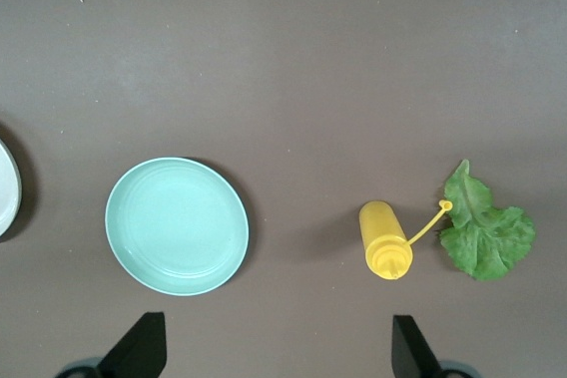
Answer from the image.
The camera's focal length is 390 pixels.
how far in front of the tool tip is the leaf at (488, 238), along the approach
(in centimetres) 34.7 centimetres
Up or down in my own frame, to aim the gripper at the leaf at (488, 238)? down
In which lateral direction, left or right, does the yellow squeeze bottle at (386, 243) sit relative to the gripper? right
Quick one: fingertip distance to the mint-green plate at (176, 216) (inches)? 16.2 inches
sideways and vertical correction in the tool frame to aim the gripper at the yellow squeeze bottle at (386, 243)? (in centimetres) 9.2 centimetres right; 2.7 centimetres down
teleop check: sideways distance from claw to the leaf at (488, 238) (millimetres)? 257 millimetres right
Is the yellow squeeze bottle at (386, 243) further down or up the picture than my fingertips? up
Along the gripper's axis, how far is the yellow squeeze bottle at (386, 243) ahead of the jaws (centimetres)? 22.0 centimetres
